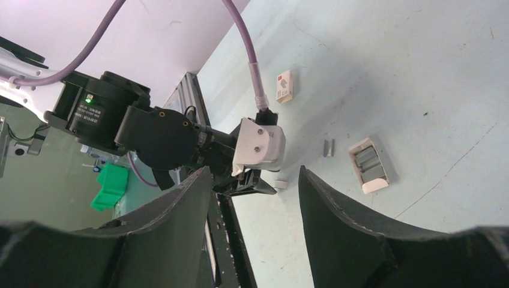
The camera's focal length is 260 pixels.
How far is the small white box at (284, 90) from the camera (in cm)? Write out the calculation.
Real size ≈ 5.7 cm
Edges: (284, 72), (284, 102)
Size in the image = 102 - 72 = 30 px
Distance from the camera = focal length * real size / size in the image = 260 * 5.7 / 30 = 49.4 cm
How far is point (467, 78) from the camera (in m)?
0.28
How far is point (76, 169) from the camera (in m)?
1.80
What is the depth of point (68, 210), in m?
1.73
